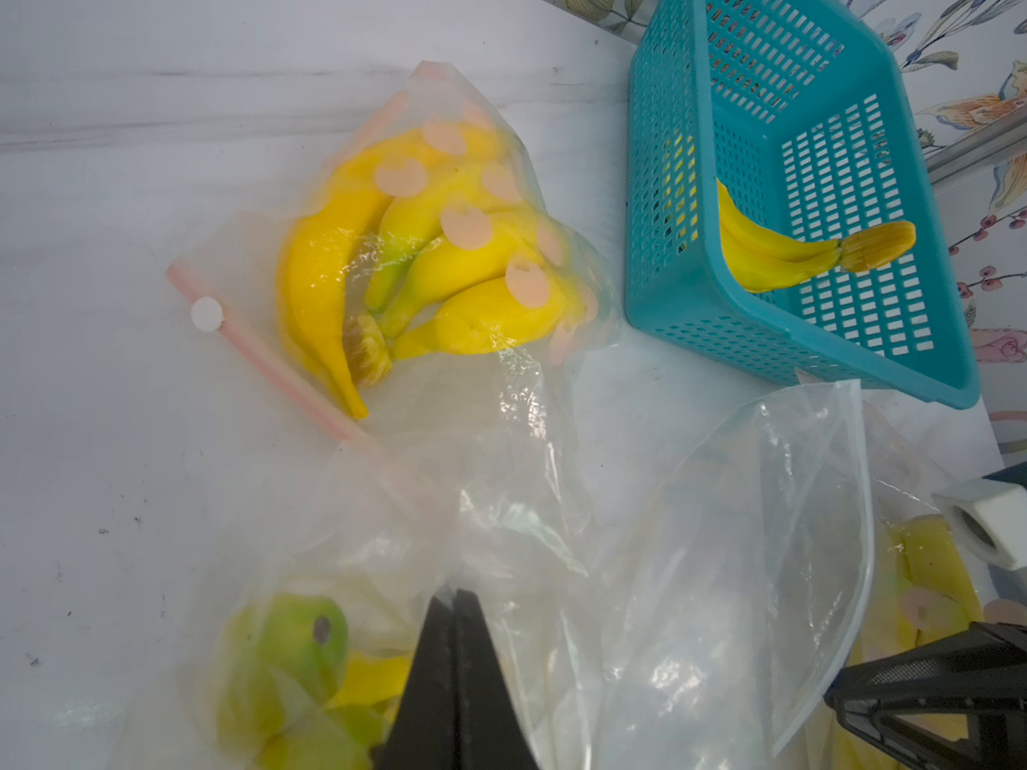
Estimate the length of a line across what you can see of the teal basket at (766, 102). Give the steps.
Real size ~ 25.2 cm
Edges: (629, 197), (934, 205)
Size in the image = sqrt((934 - 629)**2 + (205 - 197)**2) = 305 px
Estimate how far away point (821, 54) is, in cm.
41.6
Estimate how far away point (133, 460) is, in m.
0.201
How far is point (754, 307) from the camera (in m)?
0.233
